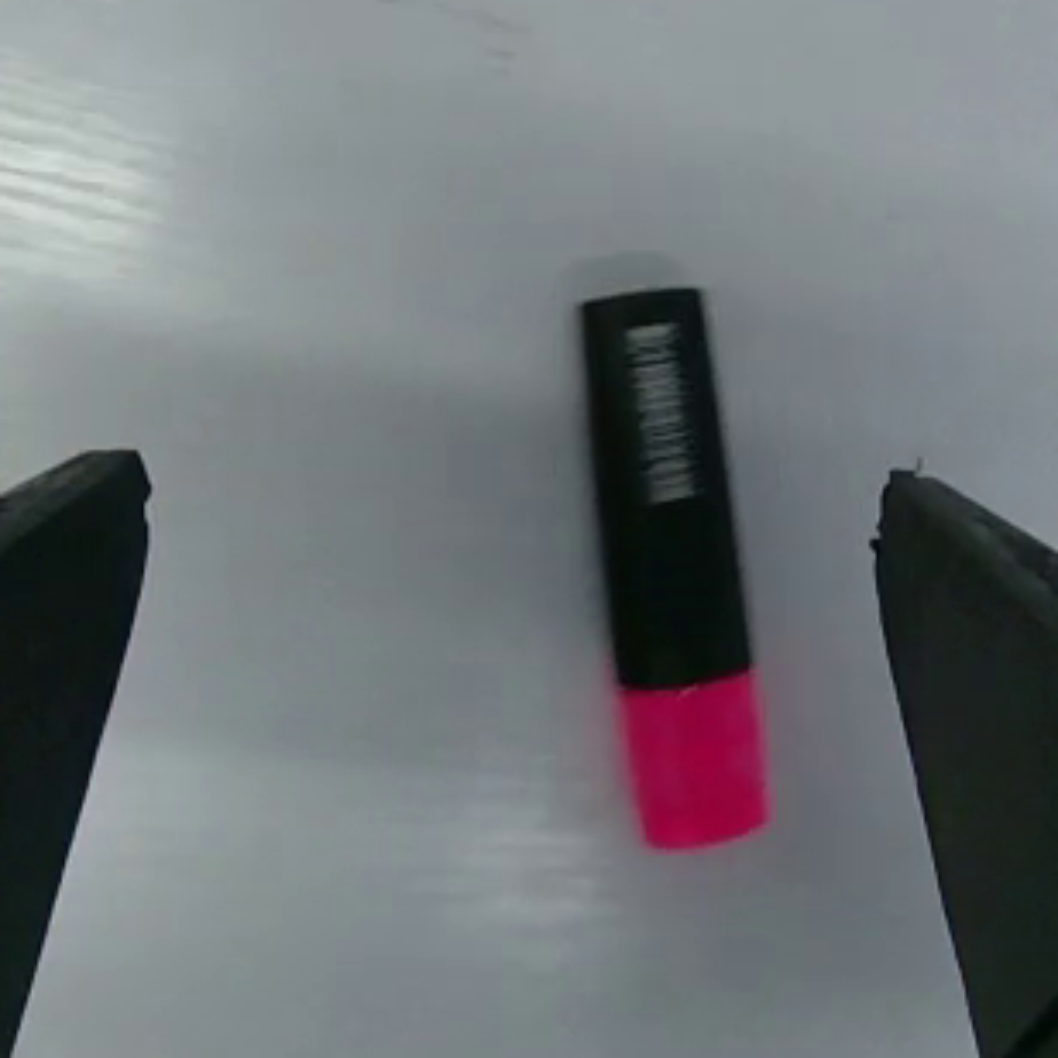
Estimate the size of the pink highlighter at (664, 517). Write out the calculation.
Physical size ≈ 10.4 cm
Edges: (637, 292), (705, 841)
Apparent size = √((705 − 637)² + (841 − 292)²) = 553 px
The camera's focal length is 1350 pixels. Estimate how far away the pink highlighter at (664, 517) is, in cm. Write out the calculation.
Distance = focal length × physical size / apparent size = 1350 × 10.4 / 553 = 25.4 cm
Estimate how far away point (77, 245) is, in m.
0.231
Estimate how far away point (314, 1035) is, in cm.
25.4
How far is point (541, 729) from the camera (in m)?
0.259
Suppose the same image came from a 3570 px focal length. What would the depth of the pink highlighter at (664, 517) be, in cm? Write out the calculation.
Distance = focal length × physical size / apparent size = 3570 × 10.4 / 553 = 67.1 cm
